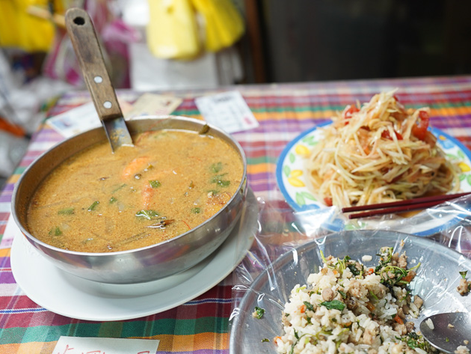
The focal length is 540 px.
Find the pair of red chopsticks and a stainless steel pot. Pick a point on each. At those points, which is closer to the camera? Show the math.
Pair of red chopsticks: at (445, 197), depth ≈ 52.4 cm
Stainless steel pot: at (135, 257), depth ≈ 39.1 cm
Comparison: 39.1 < 52.4
Closer to the camera: stainless steel pot
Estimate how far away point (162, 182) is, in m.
0.488
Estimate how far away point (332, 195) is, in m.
0.547
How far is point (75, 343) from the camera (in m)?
0.434
